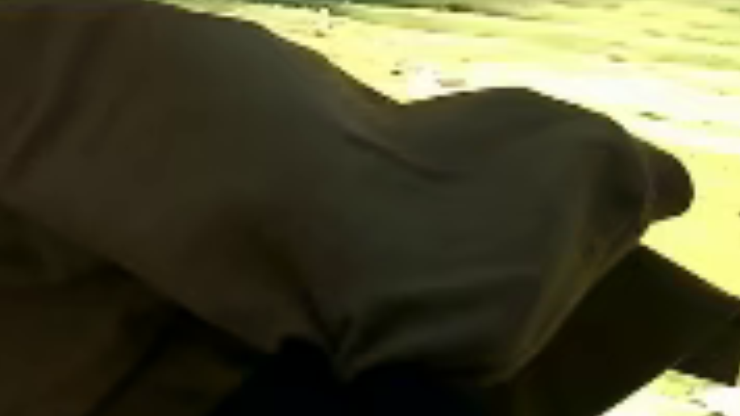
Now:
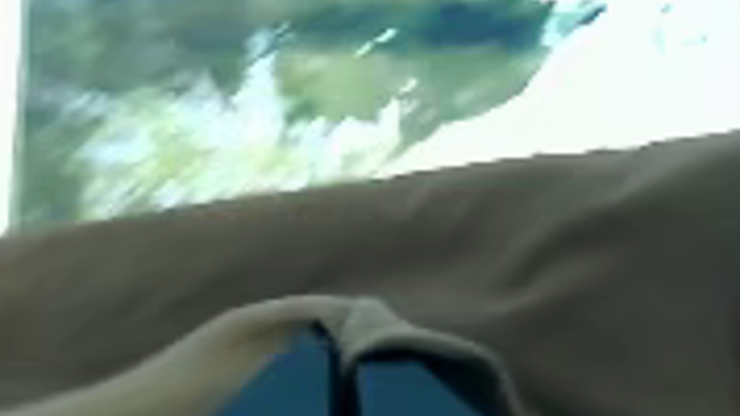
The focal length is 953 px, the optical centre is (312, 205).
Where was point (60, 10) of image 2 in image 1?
out of view
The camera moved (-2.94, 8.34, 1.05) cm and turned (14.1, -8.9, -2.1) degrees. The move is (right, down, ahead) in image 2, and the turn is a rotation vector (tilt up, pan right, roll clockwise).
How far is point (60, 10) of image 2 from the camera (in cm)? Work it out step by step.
Match in image 1: out of view, so can't triangulate
Depth by eye ≈ 53.1 cm
